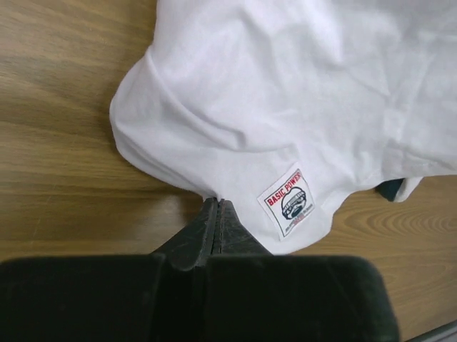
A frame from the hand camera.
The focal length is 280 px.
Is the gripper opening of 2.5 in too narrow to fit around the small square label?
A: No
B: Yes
A

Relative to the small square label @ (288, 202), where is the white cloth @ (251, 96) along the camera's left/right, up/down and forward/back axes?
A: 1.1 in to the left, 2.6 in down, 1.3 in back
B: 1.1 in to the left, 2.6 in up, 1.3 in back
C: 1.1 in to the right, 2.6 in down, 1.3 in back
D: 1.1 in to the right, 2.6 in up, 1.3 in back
B

